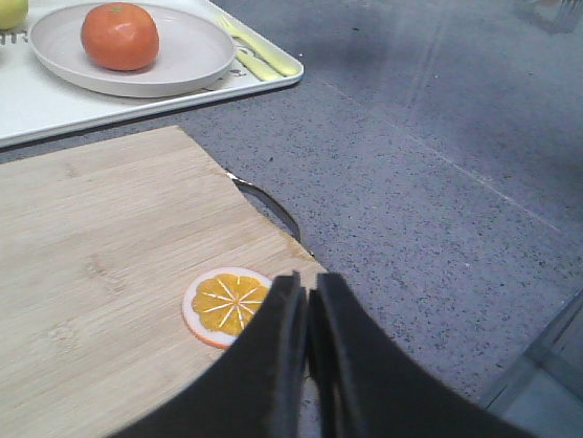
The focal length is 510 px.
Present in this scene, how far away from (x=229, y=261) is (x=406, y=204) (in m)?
0.172

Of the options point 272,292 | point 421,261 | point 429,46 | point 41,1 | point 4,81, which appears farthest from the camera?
point 429,46

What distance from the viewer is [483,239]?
0.411 meters

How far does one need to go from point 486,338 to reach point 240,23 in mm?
484

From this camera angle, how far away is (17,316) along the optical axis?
0.280 m

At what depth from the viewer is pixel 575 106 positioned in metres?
0.648

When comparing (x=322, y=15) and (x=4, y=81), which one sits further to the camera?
(x=322, y=15)

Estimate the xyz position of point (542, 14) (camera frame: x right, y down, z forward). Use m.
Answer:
(0.491, -0.400, 0.975)

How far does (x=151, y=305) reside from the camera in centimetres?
29.8

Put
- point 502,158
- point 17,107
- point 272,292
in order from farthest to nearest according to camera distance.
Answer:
point 502,158
point 17,107
point 272,292

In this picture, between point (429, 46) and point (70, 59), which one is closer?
point (70, 59)

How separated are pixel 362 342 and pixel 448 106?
54.9cm

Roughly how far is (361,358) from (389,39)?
28.39 inches

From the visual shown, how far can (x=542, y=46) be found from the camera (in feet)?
2.684

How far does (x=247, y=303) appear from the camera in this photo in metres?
0.305

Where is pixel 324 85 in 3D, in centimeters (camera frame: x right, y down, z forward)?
(3.8, -15.3, 57.9)

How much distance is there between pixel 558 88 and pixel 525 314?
1.501 feet

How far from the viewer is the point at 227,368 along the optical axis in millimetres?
81

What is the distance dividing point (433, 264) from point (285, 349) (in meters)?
0.310

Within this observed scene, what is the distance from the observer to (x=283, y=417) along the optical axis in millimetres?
70

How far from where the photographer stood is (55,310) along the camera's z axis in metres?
0.287

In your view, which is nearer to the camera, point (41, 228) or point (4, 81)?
point (41, 228)

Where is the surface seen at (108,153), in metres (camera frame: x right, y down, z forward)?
(-0.140, -0.050, 0.396)
